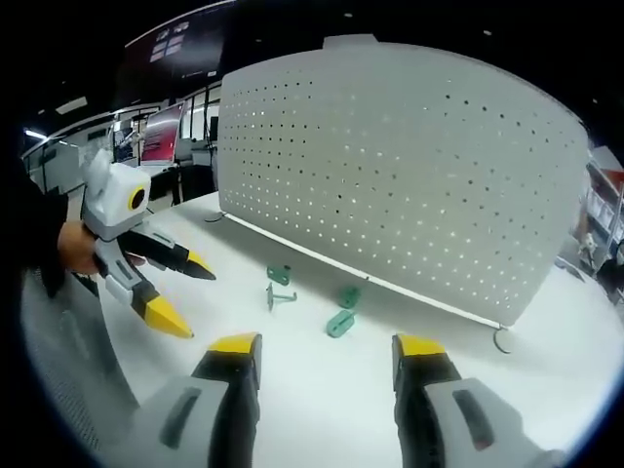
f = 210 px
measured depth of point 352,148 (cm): 27.5
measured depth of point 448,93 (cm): 17.4
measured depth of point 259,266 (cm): 34.4
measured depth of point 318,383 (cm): 18.0
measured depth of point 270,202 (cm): 39.7
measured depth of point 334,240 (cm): 35.3
